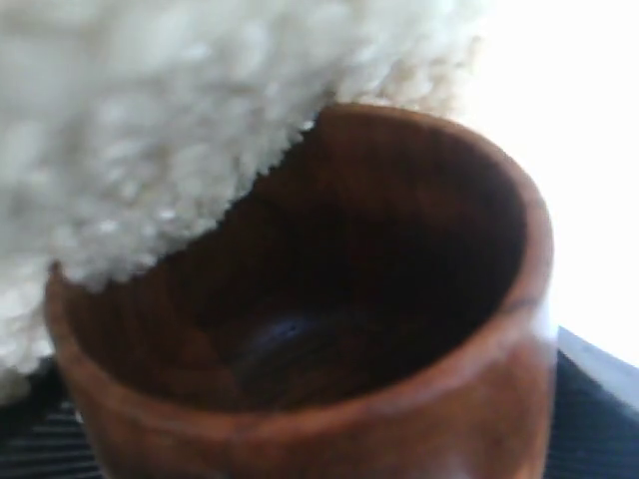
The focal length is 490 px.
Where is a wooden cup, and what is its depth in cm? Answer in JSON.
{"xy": [357, 329], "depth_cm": 11.3}
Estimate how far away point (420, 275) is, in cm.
10.7
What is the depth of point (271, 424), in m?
0.05
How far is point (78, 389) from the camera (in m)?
0.06
